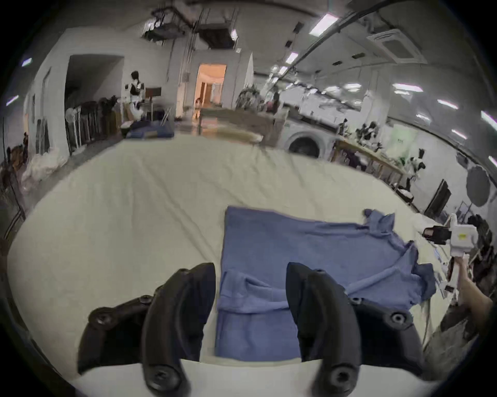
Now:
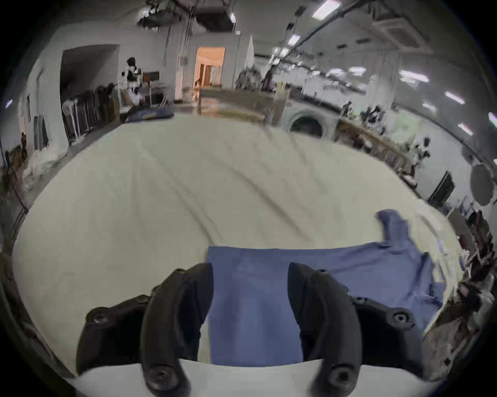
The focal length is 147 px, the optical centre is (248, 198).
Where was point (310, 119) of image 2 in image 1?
[308, 140]
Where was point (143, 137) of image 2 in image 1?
[143, 154]
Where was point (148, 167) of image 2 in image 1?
[147, 185]
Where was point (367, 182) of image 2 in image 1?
[364, 200]
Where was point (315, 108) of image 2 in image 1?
[312, 128]
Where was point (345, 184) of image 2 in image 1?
[342, 203]
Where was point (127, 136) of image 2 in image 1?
[128, 151]
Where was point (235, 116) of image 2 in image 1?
[234, 136]
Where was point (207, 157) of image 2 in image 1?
[206, 177]
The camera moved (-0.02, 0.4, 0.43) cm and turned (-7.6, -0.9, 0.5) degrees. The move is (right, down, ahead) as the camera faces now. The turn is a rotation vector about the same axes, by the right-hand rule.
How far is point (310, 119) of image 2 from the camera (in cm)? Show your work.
Same point in image 1: (308, 140)
Lens distortion: too large to triangulate
Estimated depth ≈ 125.4 cm
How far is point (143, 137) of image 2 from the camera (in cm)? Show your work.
Same point in image 1: (143, 154)
Lens distortion: too large to triangulate
Estimated depth ≈ 42.8 cm
